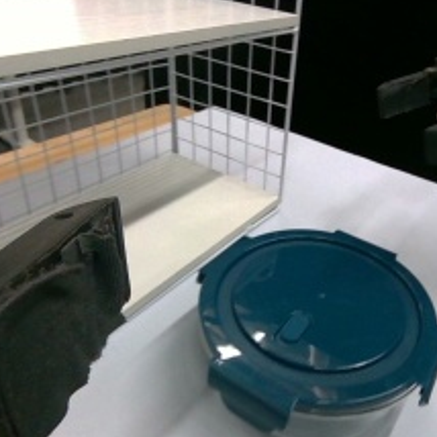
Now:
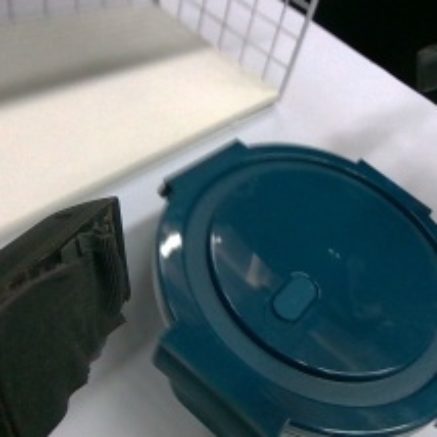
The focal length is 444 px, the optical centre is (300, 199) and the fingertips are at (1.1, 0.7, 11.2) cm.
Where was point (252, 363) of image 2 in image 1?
[270, 370]
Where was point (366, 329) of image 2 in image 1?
[350, 338]
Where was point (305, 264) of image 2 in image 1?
[301, 304]
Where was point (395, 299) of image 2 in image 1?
[370, 316]
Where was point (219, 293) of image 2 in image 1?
[244, 332]
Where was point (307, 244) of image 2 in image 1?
[301, 291]
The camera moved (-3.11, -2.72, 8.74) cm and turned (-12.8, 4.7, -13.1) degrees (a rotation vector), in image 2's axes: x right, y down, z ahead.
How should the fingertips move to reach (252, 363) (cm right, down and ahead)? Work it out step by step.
Match in image 1: (270, 370)
Lens distortion: small
Without the rotation = (270, 370) rotated by (12.8, -4.7, 13.1) degrees = (210, 251)
Disparity in y = 251 − 363 = -112 px
Pixels from centre = 251 − 199 = 52 px
Depth = (focal length × move down − pixels from centre × move ahead) / disparity = (444 × (-2.72) − 52 × 8.74) / (-112) = (-1207.68 − 454.48) / (-112) = -1662.16 / (-112) = 14.8 cm
Right of the camera = (x − centre x) × depth / focal length = (252 − 300) × 14.8 / 444 = -1.6 cm
Down from the camera = (y − centre y) × depth / focal length = (363 − 199) × 14.8 / 444 = 5.5 cm
From the fingertips = (right, down, depth) − fingertips = (-1.6, 5.5, 14.8) − (1.1, 0.7, 11.2) = (-2.7, 4.8, 3.6) cm
Between the fingers? no
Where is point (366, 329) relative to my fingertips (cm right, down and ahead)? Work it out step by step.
Match in image 1: (350, 338)
Lens distortion: small
Without the rotation = (350, 338) rotated by (12.8, -4.7, 13.1) degrees = (292, 238)
Disparity in y = 238 − 329 = -91 px
Pixels from centre = 238 − 199 = 39 px
Depth = (focal length × move down − pixels from centre × move ahead) / disparity = (444 × (-2.72) − 39 × 8.74) / (-91) = (-1207.68 − 340.86) / (-91) = -1548.54 / (-91) = 17.0 cm
Right of the camera = (x − centre x) × depth / focal length = (366 − 300) × 17.0 / 444 = 2.5 cm
Down from the camera = (y − centre y) × depth / focal length = (329 − 199) × 17.0 / 444 = 5.0 cm
From the fingertips = (right, down, depth) − fingertips = (2.5, 5.0, 17.0) − (1.1, 0.7, 11.2) = (1.4, 4.3, 5.8) cm
Between the fingers? no
